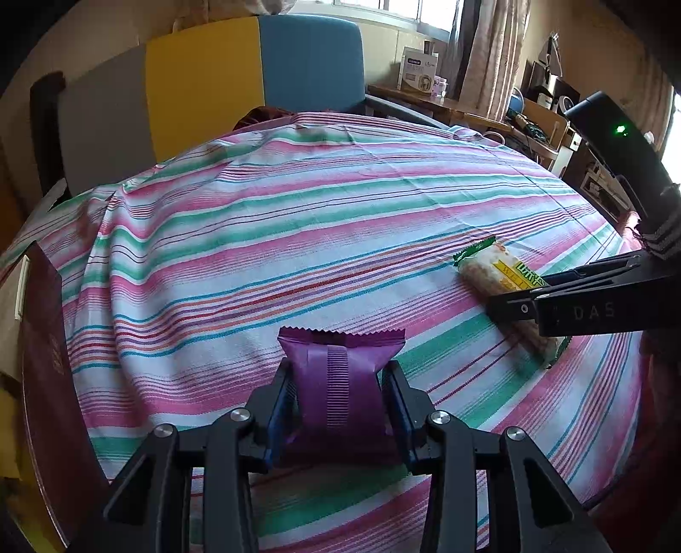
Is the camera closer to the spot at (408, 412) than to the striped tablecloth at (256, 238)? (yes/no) Yes
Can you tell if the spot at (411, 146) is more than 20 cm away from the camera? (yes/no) Yes
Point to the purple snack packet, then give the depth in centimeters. (336, 340), 10.7 cm
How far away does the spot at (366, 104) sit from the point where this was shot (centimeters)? Approximately 77.7 cm
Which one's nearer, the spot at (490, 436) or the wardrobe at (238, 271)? Not found
